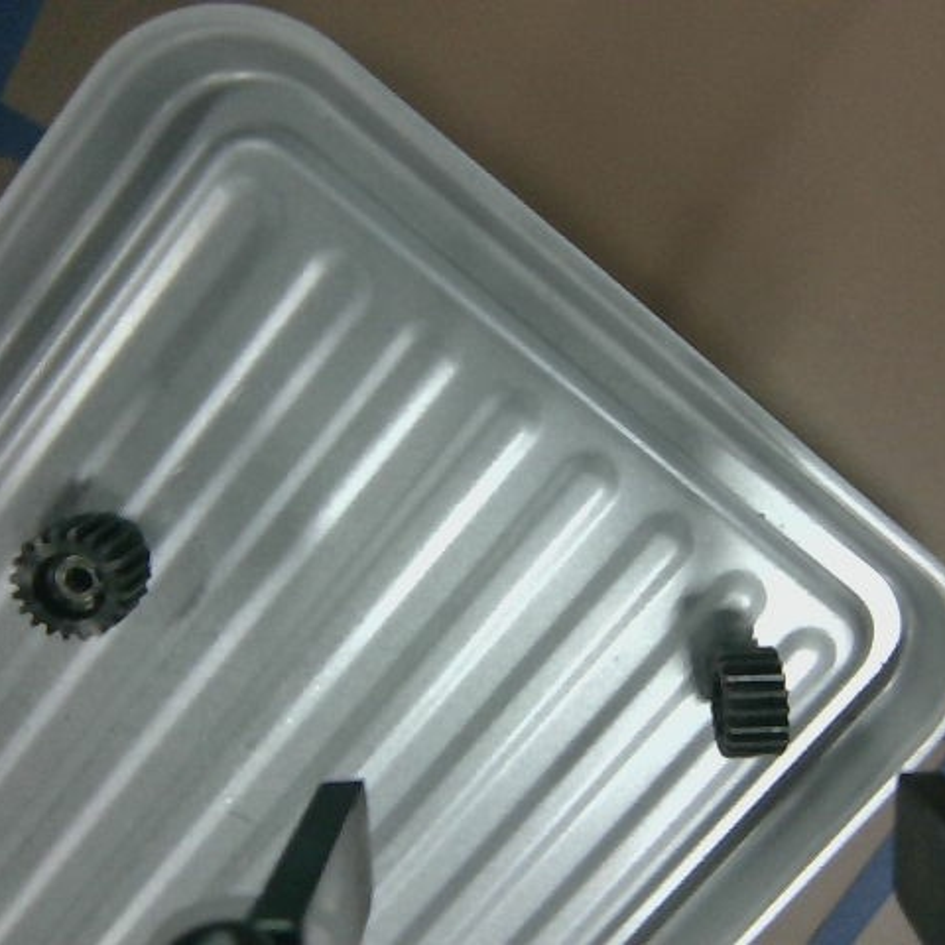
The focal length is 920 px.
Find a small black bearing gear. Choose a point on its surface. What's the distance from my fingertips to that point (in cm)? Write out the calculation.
Where the fingertips would meet: at (626, 802), depth: about 16.0 cm
Small black bearing gear: at (79, 575), depth: about 20.5 cm
Ahead = object depth - fingertip depth = 20.5 - 16.0 = 4.5 cm
Right of the fingertips: about -11.9 cm
Down from the fingertips: about -3.5 cm
Total distance = sqrt(ahead^2 + right^2 + down^2) = sqrt(4.5^2 + (-11.9)^2 + (-3.5)^2) = 13.2 cm
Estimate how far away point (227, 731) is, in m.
0.223
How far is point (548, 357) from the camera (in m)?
0.210
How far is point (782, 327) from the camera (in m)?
0.216
